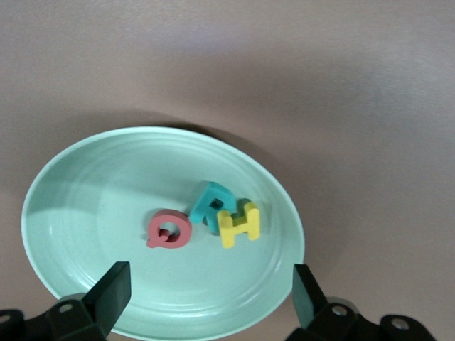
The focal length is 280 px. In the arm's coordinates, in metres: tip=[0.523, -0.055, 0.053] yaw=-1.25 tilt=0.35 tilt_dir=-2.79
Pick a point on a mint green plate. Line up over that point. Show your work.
Mint green plate: at (92, 202)
Spot straight below the gripper: (214, 231)
Error right in the picture ≈ -0.090 m
Error up in the picture ≈ 0.023 m
Picture right, in the arm's axes = (cos(yaw), sin(yaw)) = (cos(-1.25), sin(-1.25)) = (0.315, -0.949)
Picture up, in the arm's axes = (-sin(yaw), cos(yaw)) = (0.949, 0.315)
Move = error right × picture right + error up × picture up = -0.090 × (0.315, -0.949) + 0.023 × (0.949, 0.315) = (-0.007, 0.093) m
Target = tip + move = (0.523, -0.055) + (-0.007, 0.093) = (0.516, 0.038) m
Length of the move = √((-0.007)² + 0.093²) = 0.093 m
Lined up before moving (within 0.02 m)? 0.093 ≥ 0.02, so no
